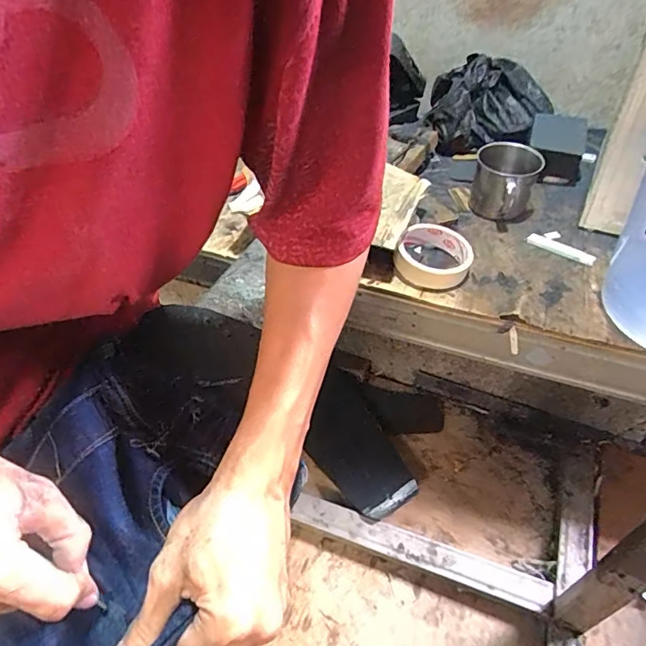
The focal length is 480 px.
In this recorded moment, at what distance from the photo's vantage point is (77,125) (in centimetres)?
22.4

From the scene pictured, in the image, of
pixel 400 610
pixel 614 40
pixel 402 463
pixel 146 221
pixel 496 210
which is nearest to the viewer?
pixel 146 221

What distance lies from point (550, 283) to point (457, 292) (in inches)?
4.22

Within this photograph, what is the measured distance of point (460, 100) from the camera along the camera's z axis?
728 millimetres

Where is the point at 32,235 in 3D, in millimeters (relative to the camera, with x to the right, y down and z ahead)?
(-152, -46, 254)

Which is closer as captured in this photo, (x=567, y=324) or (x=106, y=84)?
(x=106, y=84)

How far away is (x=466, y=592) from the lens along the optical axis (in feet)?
3.40

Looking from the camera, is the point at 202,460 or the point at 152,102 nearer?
the point at 152,102

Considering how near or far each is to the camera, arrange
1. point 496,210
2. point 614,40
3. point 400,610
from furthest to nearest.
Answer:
point 400,610
point 614,40
point 496,210

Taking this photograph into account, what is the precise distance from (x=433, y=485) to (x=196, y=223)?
3.636 ft

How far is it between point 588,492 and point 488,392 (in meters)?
0.33

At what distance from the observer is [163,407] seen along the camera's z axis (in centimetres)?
37.9

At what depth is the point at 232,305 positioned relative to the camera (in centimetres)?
48.0

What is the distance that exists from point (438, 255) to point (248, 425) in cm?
35.9

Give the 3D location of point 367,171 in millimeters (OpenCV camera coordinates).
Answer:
(28, -94, 301)

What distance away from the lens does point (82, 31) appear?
201 millimetres

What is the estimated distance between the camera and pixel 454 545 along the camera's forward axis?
3.628 ft

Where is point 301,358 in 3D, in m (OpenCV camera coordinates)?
(-0.015, 0.025, 0.333)

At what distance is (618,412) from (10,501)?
1.27m

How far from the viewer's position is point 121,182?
0.25 metres

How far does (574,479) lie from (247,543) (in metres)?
1.12

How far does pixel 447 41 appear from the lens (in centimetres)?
86.3
